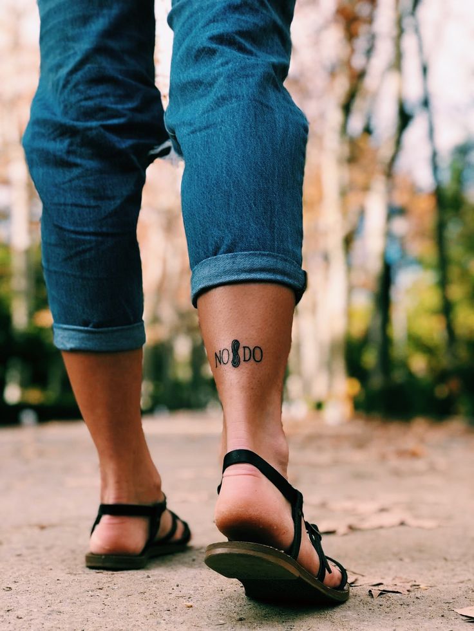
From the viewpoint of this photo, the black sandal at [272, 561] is 1.10 metres away.
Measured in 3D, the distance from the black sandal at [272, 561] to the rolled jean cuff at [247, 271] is 0.29 metres.
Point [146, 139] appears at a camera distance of 1.44 metres.
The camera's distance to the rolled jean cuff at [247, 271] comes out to 1.17 metres.
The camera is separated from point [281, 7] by 1.28 metres.
